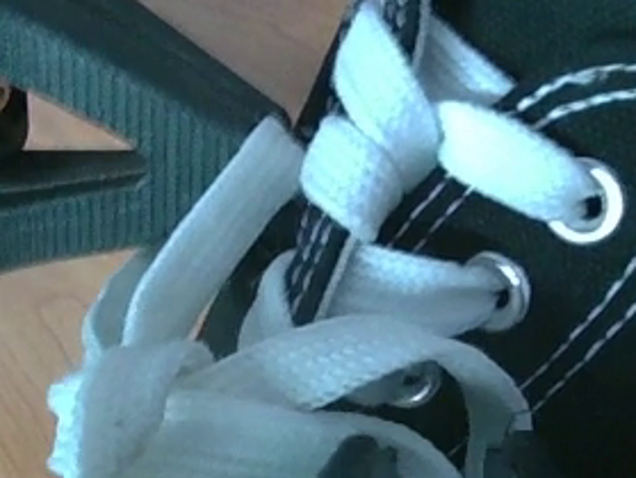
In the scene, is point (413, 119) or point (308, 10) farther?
point (308, 10)

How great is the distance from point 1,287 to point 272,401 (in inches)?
7.47

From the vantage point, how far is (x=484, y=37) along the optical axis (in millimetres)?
104

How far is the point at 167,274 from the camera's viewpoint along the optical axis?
109 mm

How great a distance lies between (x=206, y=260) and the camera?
111mm

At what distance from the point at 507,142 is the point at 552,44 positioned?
1.3 centimetres

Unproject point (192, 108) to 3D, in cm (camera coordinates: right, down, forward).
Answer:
(-1.6, -1.7, 11.8)

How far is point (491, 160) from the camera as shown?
0.318ft

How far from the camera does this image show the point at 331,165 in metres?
0.105

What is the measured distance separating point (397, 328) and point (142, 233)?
1.76 inches

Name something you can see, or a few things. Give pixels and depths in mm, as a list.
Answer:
- knot [144, 440]: 95 mm

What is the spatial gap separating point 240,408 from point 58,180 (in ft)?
0.177

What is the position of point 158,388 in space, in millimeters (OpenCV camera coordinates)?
(-17, 16, 99)

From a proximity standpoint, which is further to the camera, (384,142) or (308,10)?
(308,10)

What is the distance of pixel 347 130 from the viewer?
0.105 metres

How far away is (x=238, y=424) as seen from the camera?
9.6cm

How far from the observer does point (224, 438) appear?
0.314 feet
